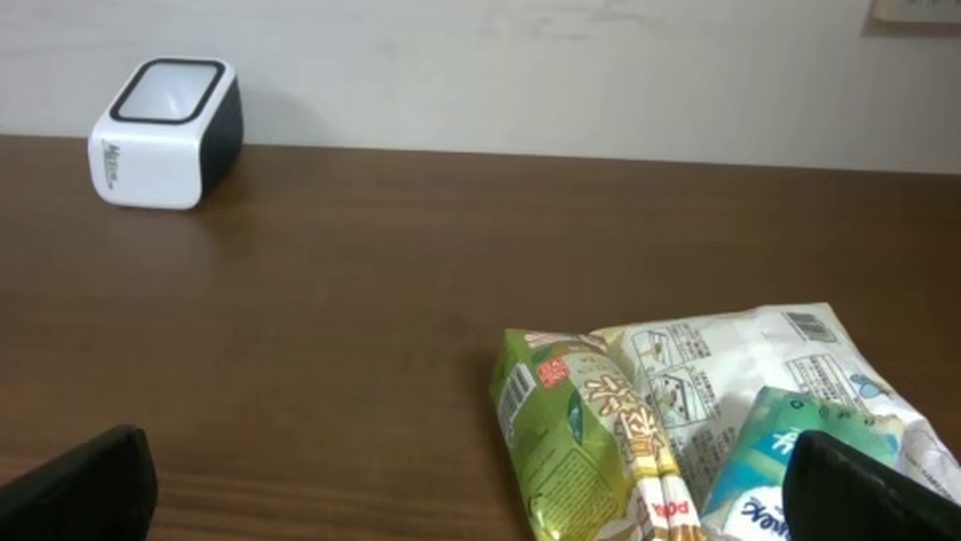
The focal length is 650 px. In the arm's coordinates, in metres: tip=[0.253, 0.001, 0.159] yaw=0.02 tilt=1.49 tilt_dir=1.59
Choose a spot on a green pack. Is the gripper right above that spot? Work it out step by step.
Green pack: at (577, 455)
Where the gripper would land: below the image
Gap right in the image ≈ 0.045 m
Gap up in the image ≈ 0.115 m
Image right, in the arm's axes = (cos(yaw), sin(yaw)) = (cos(0.02), sin(0.02)) = (1.000, 0.020)
Image up, in the arm's axes = (-sin(yaw), cos(yaw)) = (-0.020, 1.000)
Move = gap right × image right + gap up × image up = 0.045 × (1.000, 0.020) + 0.115 × (-0.020, 1.000) = (0.043, 0.116) m
Goal = tip + move = (0.253, 0.001) + (0.043, 0.116) = (0.296, 0.117) m
Length of the move = √(0.043² + 0.116²) = 0.124 m
Lined up (within 0.02 m)? 0.124 ≥ 0.02, so no
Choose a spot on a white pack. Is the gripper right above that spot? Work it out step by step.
White pack: at (733, 363)
Where the gripper would land: below the image
Gap right in the image ≈ 0.124 m
Gap up in the image ≈ 0.168 m
Image right, in the arm's axes = (cos(yaw), sin(yaw)) = (cos(0.02), sin(0.02)) = (1.000, 0.020)
Image up, in the arm's axes = (-sin(yaw), cos(yaw)) = (-0.020, 1.000)
Move = gap right × image right + gap up × image up = 0.124 × (1.000, 0.020) + 0.168 × (-0.020, 1.000) = (0.121, 0.170) m
Goal = tip + move = (0.253, 0.001) + (0.121, 0.170) = (0.374, 0.171) m
Length of the move = √(0.121² + 0.170²) = 0.209 m
Lined up (within 0.02 m)? 0.209 ≥ 0.02, so no
